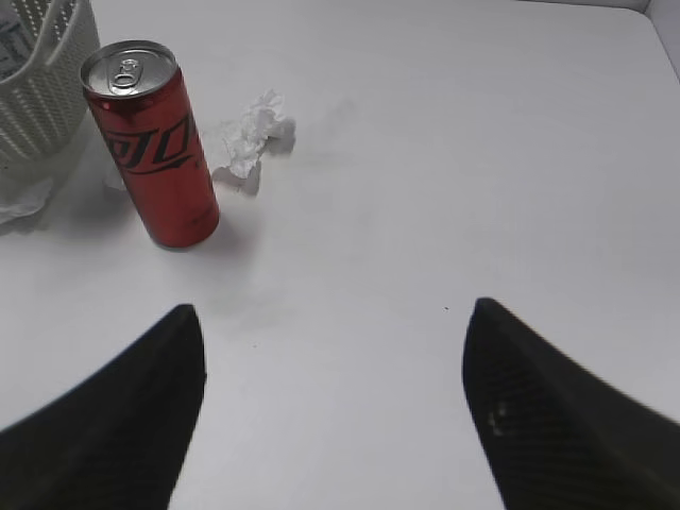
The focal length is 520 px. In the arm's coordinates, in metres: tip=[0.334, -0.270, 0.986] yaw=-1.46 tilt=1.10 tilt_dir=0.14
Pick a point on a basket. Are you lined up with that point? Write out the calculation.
Basket: at (37, 74)
Where the gripper would land if lowered straight down: below the picture
Error right in the picture ≈ -0.199 m
Error up in the picture ≈ 0.249 m
Picture right, in the arm's axes = (cos(yaw), sin(yaw)) = (cos(-1.46), sin(-1.46)) = (0.111, -0.994)
Picture up, in the arm's axes = (-sin(yaw), cos(yaw)) = (0.994, 0.111)
Move = error right × picture right + error up × picture up = -0.199 × (0.111, -0.994) + 0.249 × (0.994, 0.111) = (0.225, 0.225) m
Goal = tip + move = (0.334, -0.270) + (0.225, 0.225) = (0.559, -0.045) m
Distance to move = √(0.225² + 0.225²) = 0.318 m
Lined up (within 0.02 m)? 0.318 ≥ 0.02, so no
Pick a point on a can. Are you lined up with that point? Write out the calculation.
Can: at (162, 151)
Where the gripper would land if lowered straight down: below the picture
Error right in the picture ≈ -0.105 m
Error up in the picture ≈ 0.180 m
Picture right, in the arm's axes = (cos(yaw), sin(yaw)) = (cos(-1.46), sin(-1.46)) = (0.111, -0.994)
Picture up, in the arm's axes = (-sin(yaw), cos(yaw)) = (0.994, 0.111)
Move = error right × picture right + error up × picture up = -0.105 × (0.111, -0.994) + 0.180 × (0.994, 0.111) = (0.167, 0.124) m
Goal = tip + move = (0.334, -0.270) + (0.167, 0.124) = (0.501, -0.146) m
Distance to move = √(0.167² + 0.124²) = 0.208 m
Lined up (within 0.02 m)? 0.208 ≥ 0.02, so no
